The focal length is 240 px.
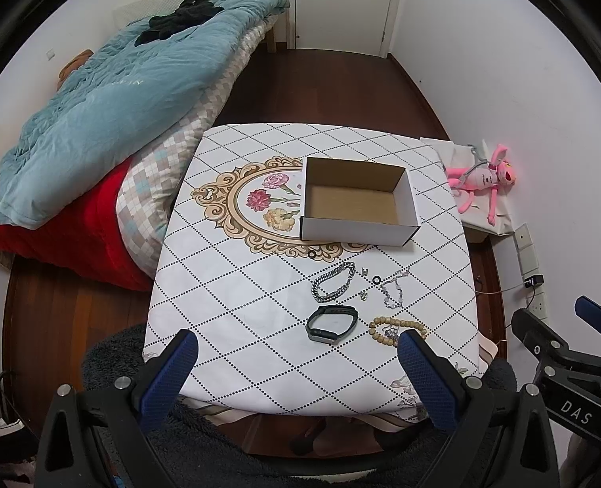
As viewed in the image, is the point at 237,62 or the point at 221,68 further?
the point at 237,62

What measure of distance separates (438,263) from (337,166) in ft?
0.806

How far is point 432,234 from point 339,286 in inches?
8.26

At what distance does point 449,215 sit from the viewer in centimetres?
42.8

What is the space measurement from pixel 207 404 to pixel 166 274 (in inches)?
8.68

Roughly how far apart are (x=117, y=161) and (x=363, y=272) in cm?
52.8

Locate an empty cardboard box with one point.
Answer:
(356, 205)

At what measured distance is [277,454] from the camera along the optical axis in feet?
1.752

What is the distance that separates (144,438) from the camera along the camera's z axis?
0.125 ft

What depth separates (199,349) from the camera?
31.5cm

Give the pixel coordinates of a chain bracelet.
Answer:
(333, 282)

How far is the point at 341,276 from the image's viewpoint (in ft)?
1.217

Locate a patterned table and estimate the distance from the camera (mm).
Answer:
(255, 268), 372 mm

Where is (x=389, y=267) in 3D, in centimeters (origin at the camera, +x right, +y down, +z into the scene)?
(14.6, 3.7, 37.9)

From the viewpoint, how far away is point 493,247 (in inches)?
31.49

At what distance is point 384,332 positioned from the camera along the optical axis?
33.4 centimetres

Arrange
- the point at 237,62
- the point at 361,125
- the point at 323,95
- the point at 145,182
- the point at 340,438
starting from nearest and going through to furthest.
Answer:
the point at 145,182 < the point at 340,438 < the point at 237,62 < the point at 361,125 < the point at 323,95

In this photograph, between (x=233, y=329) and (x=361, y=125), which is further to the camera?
(x=361, y=125)

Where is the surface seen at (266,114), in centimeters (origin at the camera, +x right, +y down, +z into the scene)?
(-18.7, -73.4, 122.1)

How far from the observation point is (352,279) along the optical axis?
14.51 inches
